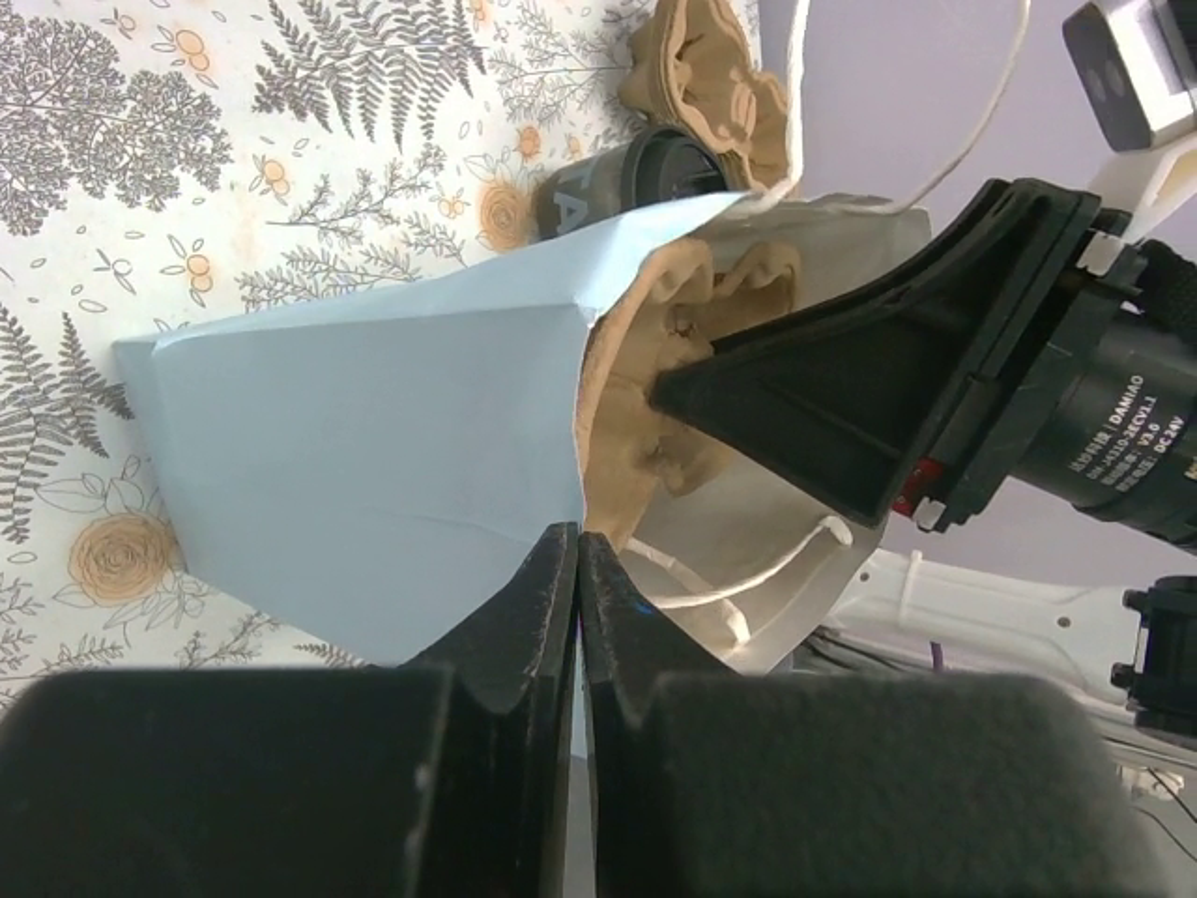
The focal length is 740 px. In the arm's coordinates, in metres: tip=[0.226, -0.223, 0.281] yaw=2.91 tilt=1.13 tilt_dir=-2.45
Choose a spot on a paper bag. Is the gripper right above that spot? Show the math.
Paper bag: at (363, 453)
Where the gripper would land: (452, 524)
Gap right in the image: about 0.000 m
Gap up in the image: about 0.014 m
Image right, in the arm's axes = (cos(yaw), sin(yaw)) = (cos(2.91), sin(2.91)) = (-0.973, 0.230)
Image up, in the arm's axes = (-sin(yaw), cos(yaw)) = (-0.230, -0.973)
Move = gap right * image right + gap up * image up = 0.000 * (-0.973, 0.230) + 0.014 * (-0.230, -0.973) = (-0.003, -0.014) m
Target = tip + move = (0.226, -0.223) + (-0.003, -0.014) = (0.223, -0.237) m
Length of the move = sqrt((-0.003)^2 + (-0.014)^2) = 0.014 m
Lined up (within 0.02 m)? 0.014 < 0.02, so yes
